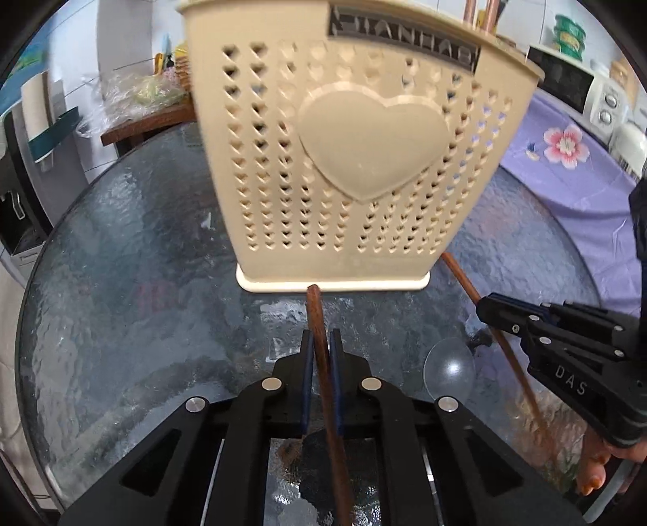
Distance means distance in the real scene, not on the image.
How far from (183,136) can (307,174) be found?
377 millimetres

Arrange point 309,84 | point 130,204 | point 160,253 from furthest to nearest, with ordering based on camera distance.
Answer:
point 130,204 → point 160,253 → point 309,84

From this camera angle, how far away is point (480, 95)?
2.40 inches

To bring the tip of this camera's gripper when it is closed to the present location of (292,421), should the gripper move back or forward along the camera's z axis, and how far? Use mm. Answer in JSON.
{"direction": "back", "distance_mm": 66}

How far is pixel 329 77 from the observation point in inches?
2.41

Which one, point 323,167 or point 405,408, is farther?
point 323,167

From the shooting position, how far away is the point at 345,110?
0.071 m

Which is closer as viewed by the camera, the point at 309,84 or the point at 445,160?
the point at 309,84

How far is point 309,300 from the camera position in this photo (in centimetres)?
15.0

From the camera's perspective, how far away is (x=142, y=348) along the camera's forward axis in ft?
0.401

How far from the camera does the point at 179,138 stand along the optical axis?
1.039 feet

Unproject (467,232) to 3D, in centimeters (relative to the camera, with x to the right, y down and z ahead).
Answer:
(14.6, -4.1, 22.0)

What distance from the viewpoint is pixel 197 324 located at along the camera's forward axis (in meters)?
0.138

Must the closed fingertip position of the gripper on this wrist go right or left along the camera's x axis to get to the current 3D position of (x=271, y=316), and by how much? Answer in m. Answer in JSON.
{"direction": "left", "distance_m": 0.031}

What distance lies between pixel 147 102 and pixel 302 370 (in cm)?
78.0

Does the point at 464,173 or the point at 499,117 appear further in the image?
the point at 464,173

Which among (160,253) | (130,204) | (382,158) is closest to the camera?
(382,158)

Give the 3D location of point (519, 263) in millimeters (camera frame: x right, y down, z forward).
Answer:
(207, -9, 202)

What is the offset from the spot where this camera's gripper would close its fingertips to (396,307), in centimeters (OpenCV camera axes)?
(4.9, -1.1, 2.8)

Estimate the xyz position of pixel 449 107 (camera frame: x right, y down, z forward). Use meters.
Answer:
(0.047, -0.061, 0.068)

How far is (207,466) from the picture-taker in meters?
0.051

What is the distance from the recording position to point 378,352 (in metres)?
0.139

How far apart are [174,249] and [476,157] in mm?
209

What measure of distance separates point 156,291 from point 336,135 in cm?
15.5

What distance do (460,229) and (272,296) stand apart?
0.628 feet

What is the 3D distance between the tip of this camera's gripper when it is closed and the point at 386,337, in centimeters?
4.2

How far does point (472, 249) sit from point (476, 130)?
0.515ft
